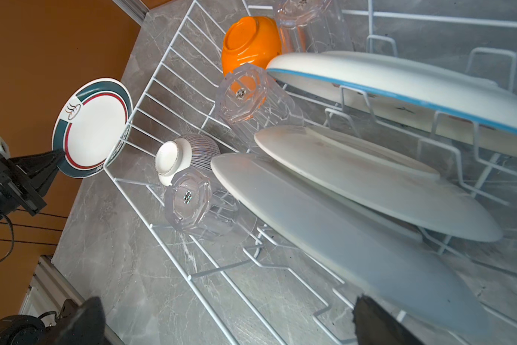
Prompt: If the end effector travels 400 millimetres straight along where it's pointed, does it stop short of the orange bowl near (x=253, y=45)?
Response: No.

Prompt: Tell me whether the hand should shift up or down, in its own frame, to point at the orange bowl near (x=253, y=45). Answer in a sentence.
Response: In gripper coordinates, pointing straight at the orange bowl near (x=253, y=45) requires the gripper to move up.

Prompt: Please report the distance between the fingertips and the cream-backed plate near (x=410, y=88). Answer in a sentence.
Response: From the fingertips, the distance to the cream-backed plate near (x=410, y=88) comes to 116 millimetres.

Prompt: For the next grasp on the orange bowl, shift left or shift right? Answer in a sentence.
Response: To reach the orange bowl, the hand has to go right.

